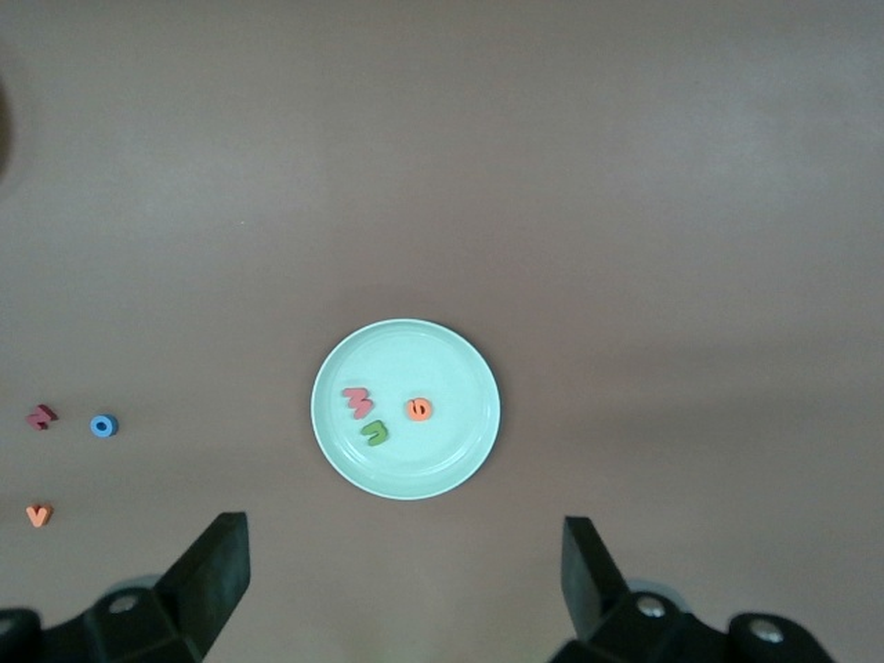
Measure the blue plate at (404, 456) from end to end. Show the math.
Actual size ~ 19.7 cm
Opposite edges: (311, 409), (499, 409)
Apparent size = 499 - 311 = 188 px
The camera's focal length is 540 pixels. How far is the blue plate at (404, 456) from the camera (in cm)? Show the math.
Distance = focal length * actual size / apparent size = 540 * 19.7 / 188 = 56.6 cm
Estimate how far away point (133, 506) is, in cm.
60.8
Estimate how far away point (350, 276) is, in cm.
56.1
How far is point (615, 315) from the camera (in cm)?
56.2
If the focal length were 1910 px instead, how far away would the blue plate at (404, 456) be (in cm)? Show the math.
Distance = focal length * actual size / apparent size = 1910 * 19.7 / 188 = 200.1 cm
